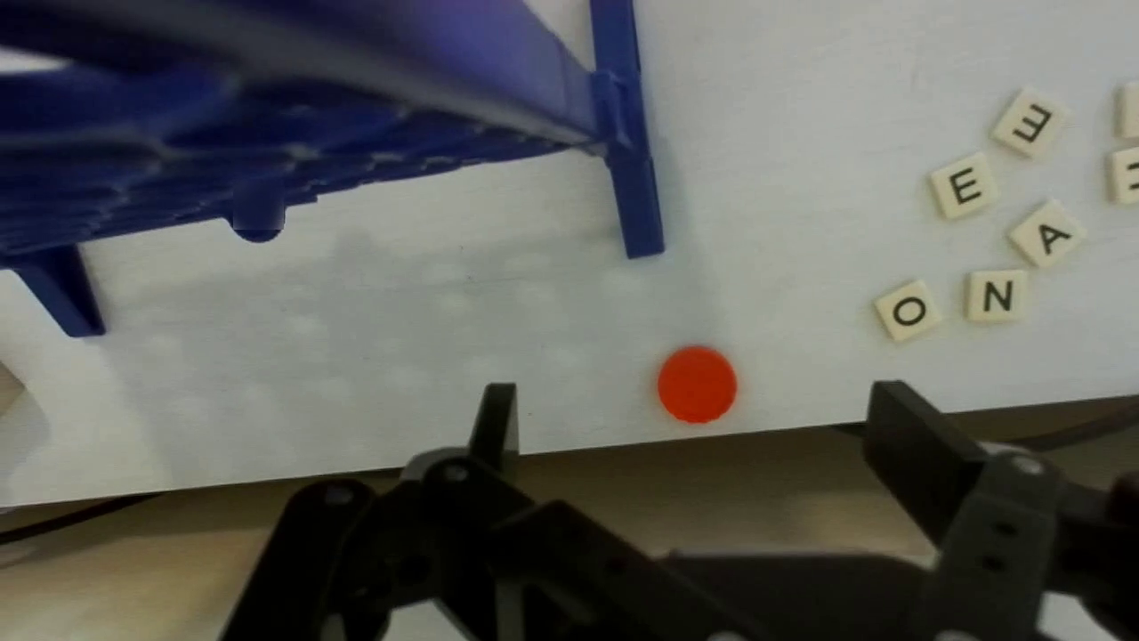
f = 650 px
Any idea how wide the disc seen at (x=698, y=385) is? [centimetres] 3.2 centimetres.
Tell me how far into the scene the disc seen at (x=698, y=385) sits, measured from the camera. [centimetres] 26.7 centimetres.
